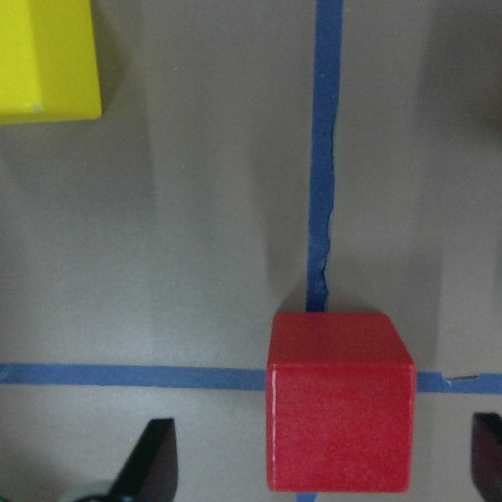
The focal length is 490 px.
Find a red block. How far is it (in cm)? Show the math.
Location: (341, 375)
Opposite edges: (266, 401), (413, 403)
Size in pixels = √((413 − 266)² + (403 − 401)²) = 147 px
Physical size ≈ 4.8 cm
Depth = focal length × physical size ÷ size in pixels = 490 × 4.8 ÷ 147 = 16.0 cm
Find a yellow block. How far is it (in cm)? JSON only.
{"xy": [21, 54], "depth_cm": 13.8}
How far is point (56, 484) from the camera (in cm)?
22.5
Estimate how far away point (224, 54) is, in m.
0.182
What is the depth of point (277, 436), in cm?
16.1
